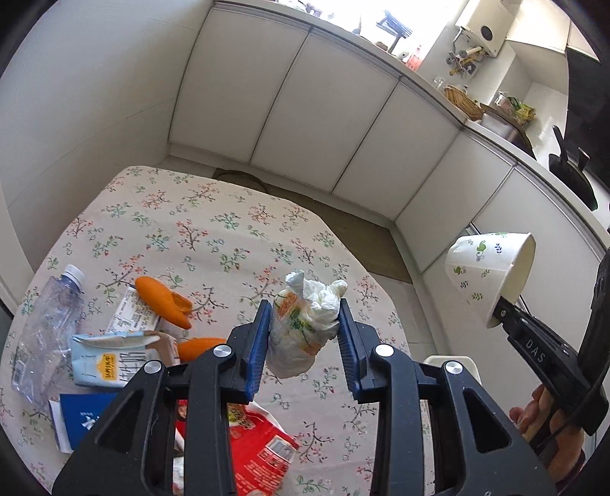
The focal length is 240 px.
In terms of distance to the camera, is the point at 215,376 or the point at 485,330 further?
the point at 485,330

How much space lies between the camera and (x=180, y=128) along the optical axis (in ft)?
2.633

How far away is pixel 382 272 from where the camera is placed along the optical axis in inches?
38.43

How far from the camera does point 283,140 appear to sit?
2.930ft

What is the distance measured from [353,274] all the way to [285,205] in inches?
8.06

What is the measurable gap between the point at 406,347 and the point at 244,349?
1.250 ft

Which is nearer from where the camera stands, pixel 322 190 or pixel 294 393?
pixel 294 393

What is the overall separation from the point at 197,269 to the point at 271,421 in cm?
22.0

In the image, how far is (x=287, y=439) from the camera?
0.493 feet

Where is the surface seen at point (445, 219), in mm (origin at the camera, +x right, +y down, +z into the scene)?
(605, -130, 878)

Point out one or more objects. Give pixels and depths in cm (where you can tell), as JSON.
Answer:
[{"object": "light blue carton", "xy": [111, 359]}, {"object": "crumpled white tissue wad", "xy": [305, 327], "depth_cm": 10.0}, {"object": "floral table", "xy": [214, 237], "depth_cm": 34.7}, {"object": "dark blue box", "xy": [79, 419]}, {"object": "clear plastic bottle", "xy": [45, 324]}, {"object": "red wrapper", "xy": [263, 450], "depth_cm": 14.2}]

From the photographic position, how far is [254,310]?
303mm

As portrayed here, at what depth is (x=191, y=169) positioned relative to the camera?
906 mm

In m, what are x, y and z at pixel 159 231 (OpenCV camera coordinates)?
(-0.220, -0.028, 0.305)

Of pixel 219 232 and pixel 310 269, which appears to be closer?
pixel 219 232

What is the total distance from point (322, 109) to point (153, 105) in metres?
0.635

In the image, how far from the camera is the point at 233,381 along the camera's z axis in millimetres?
64

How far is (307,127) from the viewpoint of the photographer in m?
0.860
